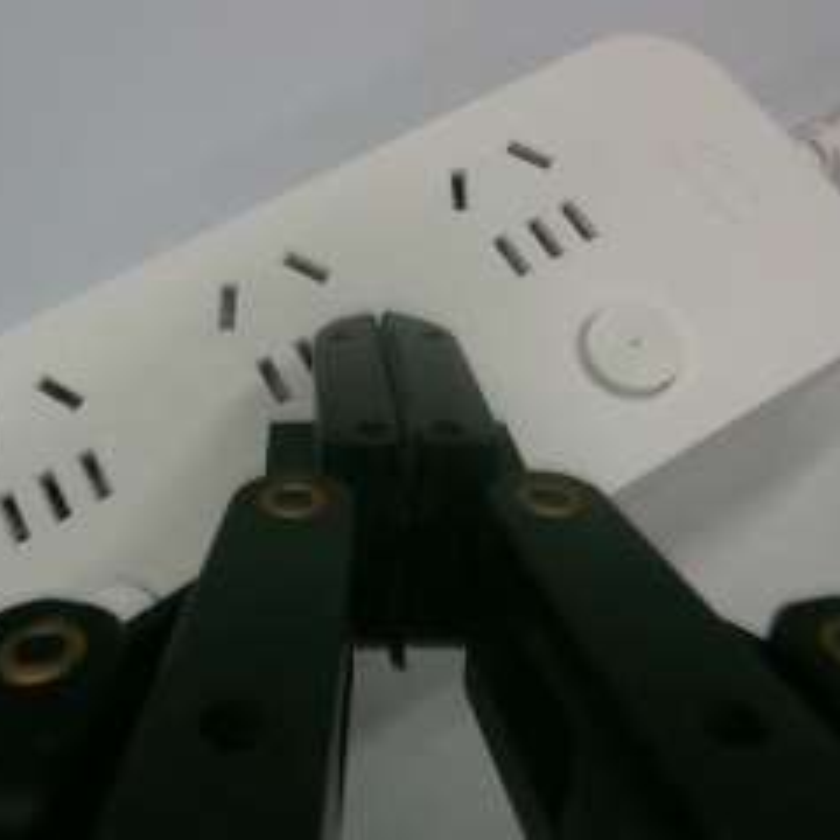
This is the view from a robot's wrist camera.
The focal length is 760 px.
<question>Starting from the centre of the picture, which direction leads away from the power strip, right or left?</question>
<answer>left</answer>
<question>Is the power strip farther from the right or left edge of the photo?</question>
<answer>left</answer>
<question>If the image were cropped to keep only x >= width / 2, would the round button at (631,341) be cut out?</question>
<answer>no</answer>
